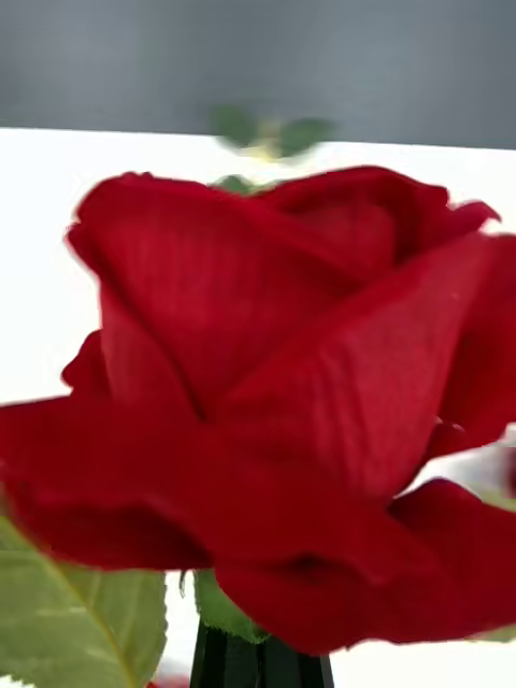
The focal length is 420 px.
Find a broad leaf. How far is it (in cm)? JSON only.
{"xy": [296, 137], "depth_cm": 30.0}
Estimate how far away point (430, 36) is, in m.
0.320
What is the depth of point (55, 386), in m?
0.277
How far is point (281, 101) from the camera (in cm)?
30.6
